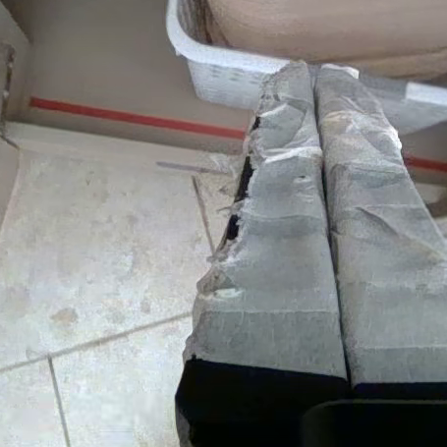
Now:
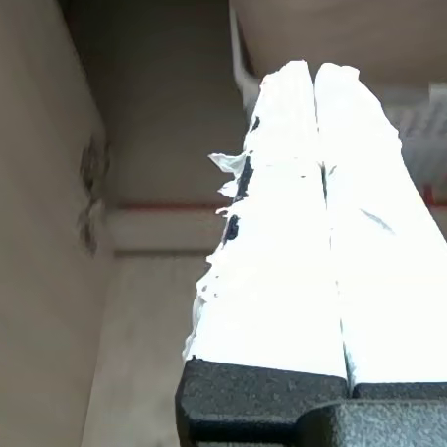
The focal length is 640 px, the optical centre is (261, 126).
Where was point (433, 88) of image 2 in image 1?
[412, 88]
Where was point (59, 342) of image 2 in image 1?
out of view
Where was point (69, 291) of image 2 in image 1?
out of view
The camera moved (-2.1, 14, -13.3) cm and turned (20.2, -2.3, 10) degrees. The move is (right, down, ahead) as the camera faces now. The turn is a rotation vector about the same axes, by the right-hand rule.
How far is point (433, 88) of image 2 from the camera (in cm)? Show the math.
In image 1: (412, 88)
Lens distortion: small
Corrected for the turn = (412, 88) rotated by (-20.2, 2.3, -10) degrees = (456, 289)
Shift in y = 289 - 88 = 201 px
Pixels from centre = 289 - 126 = 163 px
Depth = (focal length · move down - pixels from centre · move ahead) / shift = (640 · 14 - 163 · (-13.3)) / 201 = (8960 - (-2167.9)) / 201 = 11127.9 / 201 = 55.4 cm
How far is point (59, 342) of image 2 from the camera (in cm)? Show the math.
In image 1: out of view, so can't triangulate
Estimated depth ≈ 53.5 cm
